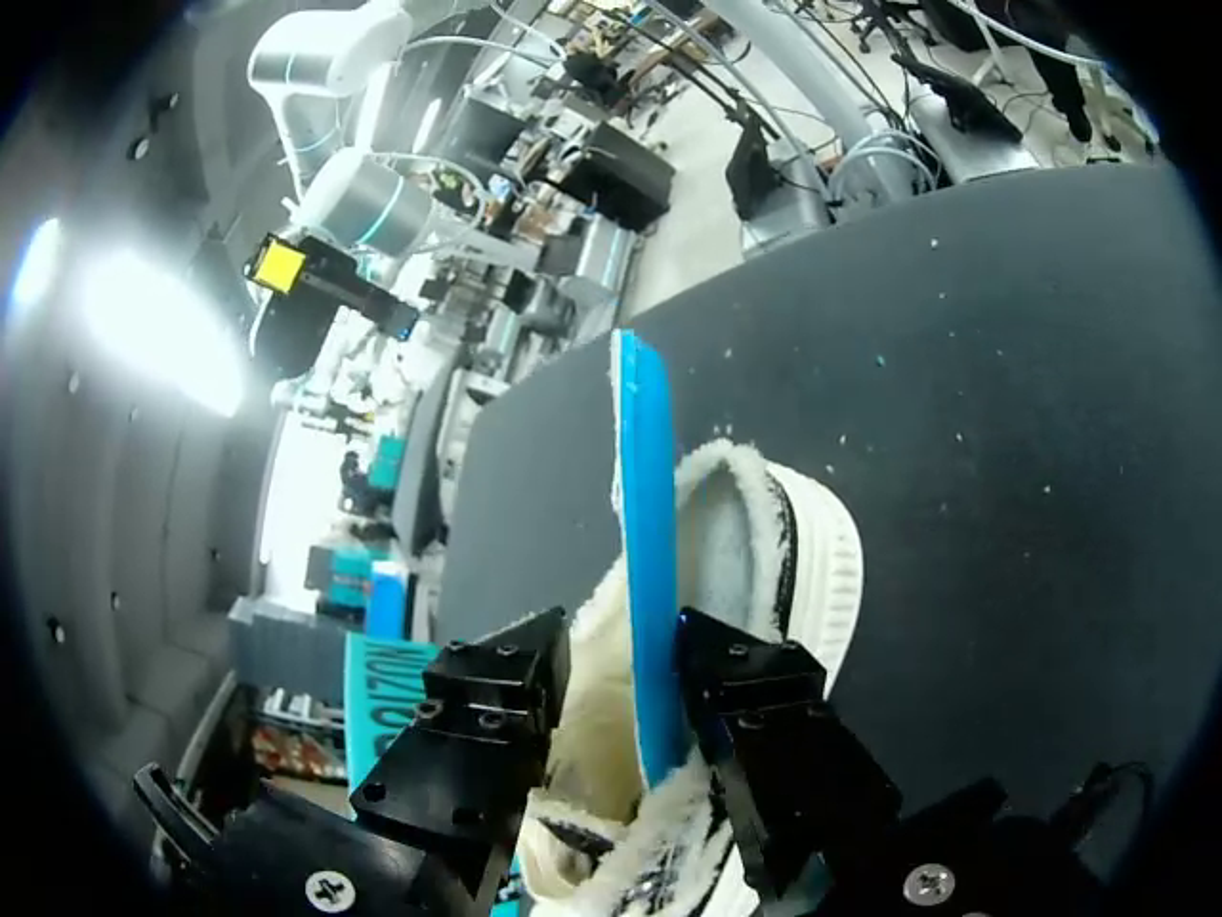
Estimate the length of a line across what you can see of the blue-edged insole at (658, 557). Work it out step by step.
Physical size ≈ 1.3 cm
Edges: (626, 559), (676, 556)
Size in the image = sqrt((676 - 626)^2 + (559 - 556)^2) = 50 px
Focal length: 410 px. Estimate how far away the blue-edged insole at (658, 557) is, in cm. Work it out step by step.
Distance = focal length * physical size / size in the image = 410 * 1.3 / 50 = 10.7 cm
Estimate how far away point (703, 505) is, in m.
0.146
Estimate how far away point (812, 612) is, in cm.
11.4
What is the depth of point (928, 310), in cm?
11.8
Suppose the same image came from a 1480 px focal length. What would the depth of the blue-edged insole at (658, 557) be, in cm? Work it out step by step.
Distance = focal length * physical size / size in the image = 1480 * 1.3 / 50 = 38.5 cm
